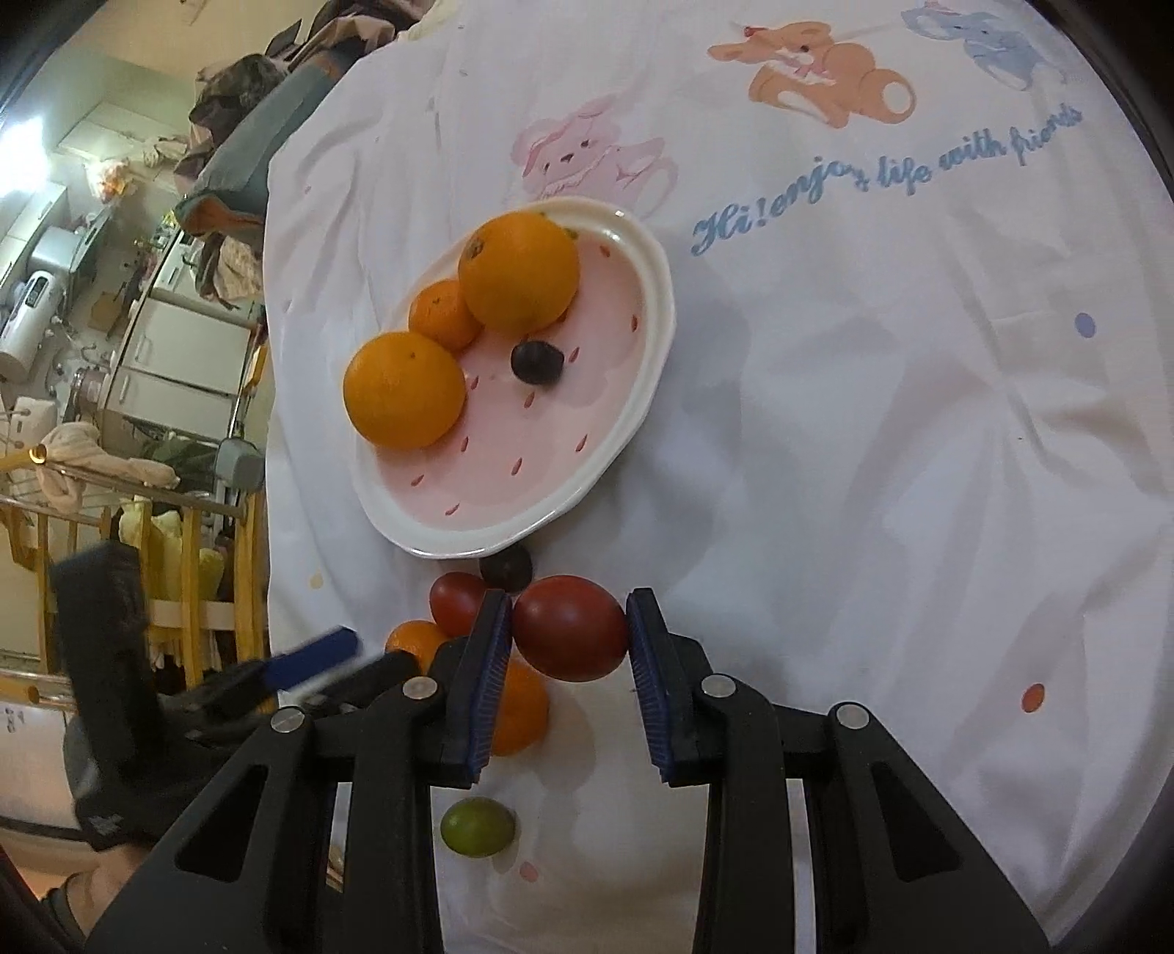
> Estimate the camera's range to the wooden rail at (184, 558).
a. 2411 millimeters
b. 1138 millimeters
b
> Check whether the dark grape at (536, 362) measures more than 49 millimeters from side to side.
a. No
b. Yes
a
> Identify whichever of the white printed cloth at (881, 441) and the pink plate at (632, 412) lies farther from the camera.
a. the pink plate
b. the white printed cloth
a
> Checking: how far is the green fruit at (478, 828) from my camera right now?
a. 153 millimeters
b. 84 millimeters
a
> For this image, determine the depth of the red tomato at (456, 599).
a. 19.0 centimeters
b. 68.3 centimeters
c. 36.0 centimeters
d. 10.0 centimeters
a
